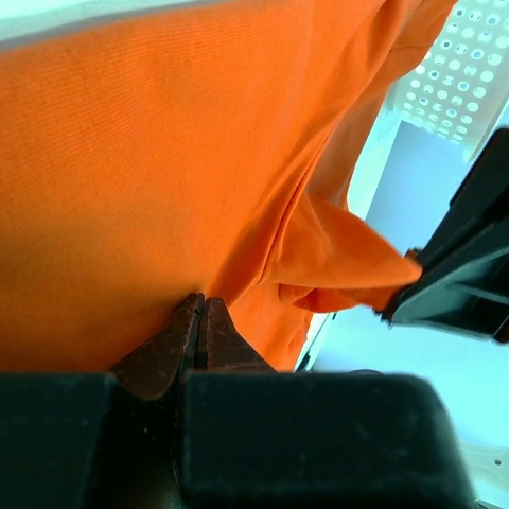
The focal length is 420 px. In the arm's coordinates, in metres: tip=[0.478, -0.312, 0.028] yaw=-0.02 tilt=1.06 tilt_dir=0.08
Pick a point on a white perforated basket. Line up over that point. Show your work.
White perforated basket: pixel (455, 95)
Spot straight below the gripper: (198, 302)
Gap right in the picture ≈ 0.311 m
Gap up in the picture ≈ -0.033 m, ignoring height (the point only appears above the landing spot because of the viewpoint)
Picture right, in the arm's axes = (cos(yaw), sin(yaw)) = (cos(-0.02), sin(-0.02)) = (1.000, -0.020)
Picture up, in the arm's axes = (-sin(yaw), cos(yaw)) = (0.020, 1.000)
Move = gap right * picture right + gap up * picture up = 0.311 * (1.000, -0.020) + (-0.033) * (0.020, 1.000) = (0.310, -0.039) m
New position = tip + move = (0.478, -0.312) + (0.310, -0.039) = (0.788, -0.351) m
Distance to move = sqrt(0.310^2 + (-0.039)^2) = 0.312 m
Lined up to begin with (within 0.02 m)? 0.312 >= 0.02, so no
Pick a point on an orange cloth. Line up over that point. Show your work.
Orange cloth: pixel (87, 177)
Spot straight below the gripper: (198, 302)
Gap right in the picture ≈ -0.035 m
Gap up in the picture ≈ 0.075 m
Picture right, in the arm's axes = (cos(yaw), sin(yaw)) = (cos(-0.02), sin(-0.02)) = (1.000, -0.020)
Picture up, in the arm's axes = (-sin(yaw), cos(yaw)) = (0.020, 1.000)
Move = gap right * picture right + gap up * picture up = -0.035 * (1.000, -0.020) + 0.075 * (0.020, 1.000) = (-0.034, 0.076) m
New position = tip + move = (0.478, -0.312) + (-0.034, 0.076) = (0.444, -0.236) m
Distance to move = sqrt((-0.034)^2 + 0.076^2) = 0.083 m
Lined up to begin with (within 0.02 m)? 0.083 >= 0.02, so no
